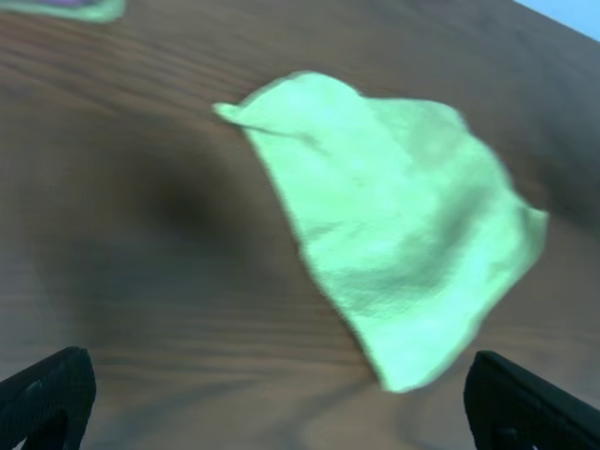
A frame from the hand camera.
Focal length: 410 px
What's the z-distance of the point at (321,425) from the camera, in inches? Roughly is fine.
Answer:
Close to 11 inches.
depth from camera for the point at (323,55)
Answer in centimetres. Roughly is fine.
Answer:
It's roughly 40 centimetres from the lens.
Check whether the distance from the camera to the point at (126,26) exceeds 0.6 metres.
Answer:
no
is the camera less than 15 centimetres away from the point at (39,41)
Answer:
no
